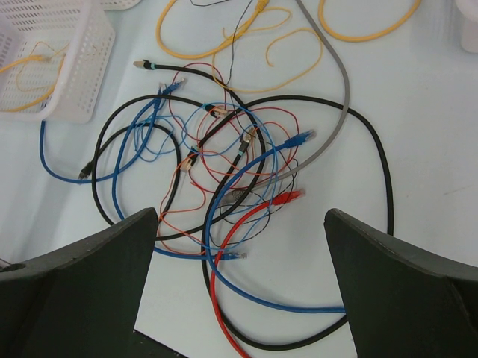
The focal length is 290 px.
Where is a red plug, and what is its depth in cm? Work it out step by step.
Position in the image: (284, 198)
Edge pixels: (272, 202), (304, 191)
Apparent size = √((304 − 272)² + (202 − 191)²) = 34 px
Actual size ≈ 4.6 cm
Depth = focal length × actual size / apparent size = 290 × 4.6 / 34 = 39.2 cm
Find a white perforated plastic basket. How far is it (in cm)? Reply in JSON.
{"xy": [33, 25], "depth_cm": 61.6}
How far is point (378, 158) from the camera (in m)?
0.372
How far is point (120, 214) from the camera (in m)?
0.466
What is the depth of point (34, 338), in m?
0.065
